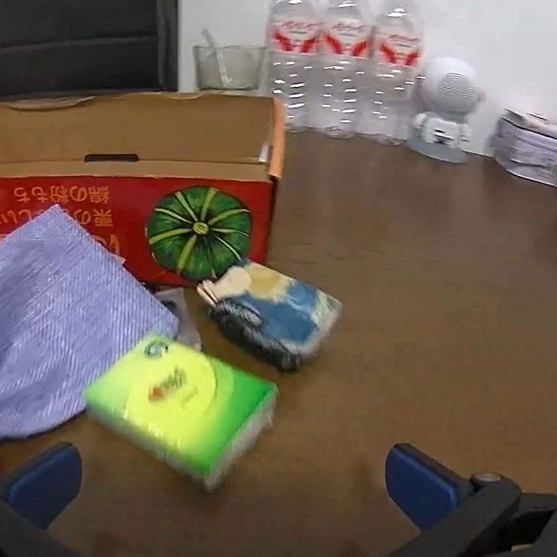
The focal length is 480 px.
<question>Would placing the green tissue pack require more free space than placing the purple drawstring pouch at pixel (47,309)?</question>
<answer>No.</answer>
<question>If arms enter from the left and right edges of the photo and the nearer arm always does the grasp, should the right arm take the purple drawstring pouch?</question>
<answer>No.</answer>
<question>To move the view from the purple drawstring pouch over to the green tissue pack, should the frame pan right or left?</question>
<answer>Right.</answer>
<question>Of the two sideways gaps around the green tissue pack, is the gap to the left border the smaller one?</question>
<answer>Yes.</answer>
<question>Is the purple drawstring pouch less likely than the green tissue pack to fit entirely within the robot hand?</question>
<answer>Yes.</answer>
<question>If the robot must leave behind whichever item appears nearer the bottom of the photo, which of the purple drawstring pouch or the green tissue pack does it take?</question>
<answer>The purple drawstring pouch.</answer>
